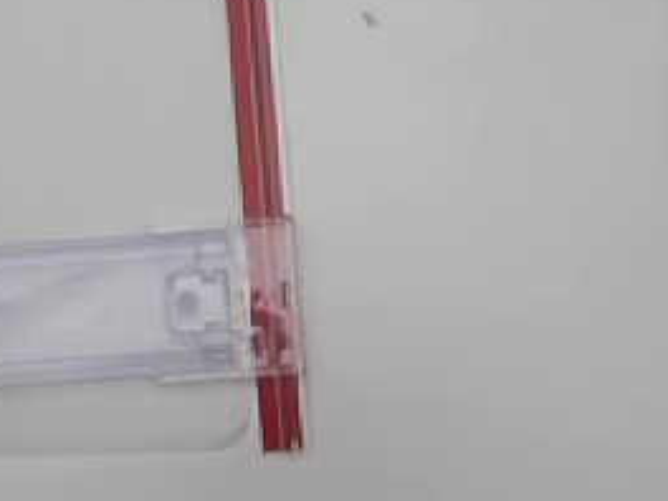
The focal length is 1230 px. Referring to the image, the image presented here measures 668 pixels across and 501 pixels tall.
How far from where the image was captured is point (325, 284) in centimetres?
30.0

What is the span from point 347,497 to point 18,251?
9.9cm

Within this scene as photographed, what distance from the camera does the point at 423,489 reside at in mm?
299

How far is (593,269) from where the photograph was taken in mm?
303

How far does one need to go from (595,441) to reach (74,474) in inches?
4.98

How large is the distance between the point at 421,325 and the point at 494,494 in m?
0.04

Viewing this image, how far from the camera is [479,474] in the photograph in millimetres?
300

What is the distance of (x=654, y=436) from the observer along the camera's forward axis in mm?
302

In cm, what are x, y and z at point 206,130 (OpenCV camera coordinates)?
(-3.1, -2.9, 30.1)

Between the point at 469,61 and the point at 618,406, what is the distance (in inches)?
3.60

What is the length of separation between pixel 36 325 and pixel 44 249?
0.02 m

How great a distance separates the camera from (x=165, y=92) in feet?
0.99

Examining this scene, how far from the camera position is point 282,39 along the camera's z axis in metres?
0.30

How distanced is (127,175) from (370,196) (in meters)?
0.06

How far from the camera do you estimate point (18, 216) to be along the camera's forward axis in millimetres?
298

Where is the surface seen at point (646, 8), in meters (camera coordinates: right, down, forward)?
(0.076, -0.059, 0.305)

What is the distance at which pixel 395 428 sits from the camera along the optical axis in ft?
0.98

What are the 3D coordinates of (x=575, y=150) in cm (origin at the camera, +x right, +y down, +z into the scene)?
(5.9, -2.4, 30.4)
